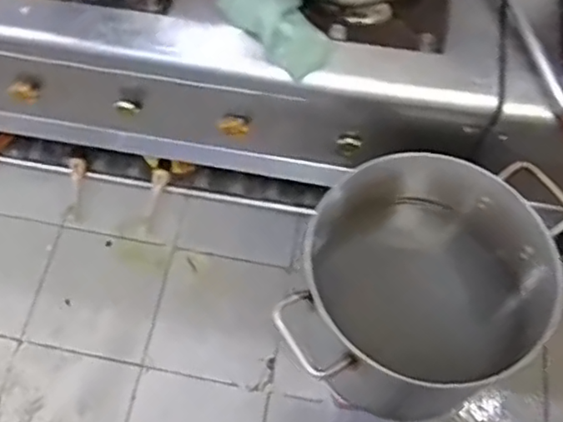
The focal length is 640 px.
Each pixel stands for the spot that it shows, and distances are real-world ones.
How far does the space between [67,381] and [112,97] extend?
2.473ft

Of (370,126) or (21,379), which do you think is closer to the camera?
(370,126)

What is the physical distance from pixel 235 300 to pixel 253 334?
0.096 m

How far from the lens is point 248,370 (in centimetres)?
153.4

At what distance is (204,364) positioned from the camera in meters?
1.528

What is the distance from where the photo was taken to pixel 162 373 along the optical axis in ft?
4.972

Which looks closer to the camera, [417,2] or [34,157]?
[417,2]

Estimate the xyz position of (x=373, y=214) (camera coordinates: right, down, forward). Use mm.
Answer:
(160, 4, 1145)

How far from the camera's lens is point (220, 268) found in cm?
164.0

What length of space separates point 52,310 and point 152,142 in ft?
2.161

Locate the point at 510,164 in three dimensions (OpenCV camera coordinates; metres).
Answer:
(0.350, -0.074, 1.001)

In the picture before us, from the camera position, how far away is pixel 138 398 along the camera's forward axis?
149.3 centimetres

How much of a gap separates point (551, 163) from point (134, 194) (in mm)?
987

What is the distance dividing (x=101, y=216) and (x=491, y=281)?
37.04 inches

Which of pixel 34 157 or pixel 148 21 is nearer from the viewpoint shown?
pixel 148 21

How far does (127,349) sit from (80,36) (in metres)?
0.856

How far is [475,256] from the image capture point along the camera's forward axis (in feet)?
4.453

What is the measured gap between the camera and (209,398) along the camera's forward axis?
1.505 metres

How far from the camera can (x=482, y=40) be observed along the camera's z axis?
93.6 centimetres

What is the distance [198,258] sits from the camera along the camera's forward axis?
1.635 metres

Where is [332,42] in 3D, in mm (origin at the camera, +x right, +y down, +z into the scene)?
(70, -241, 895)
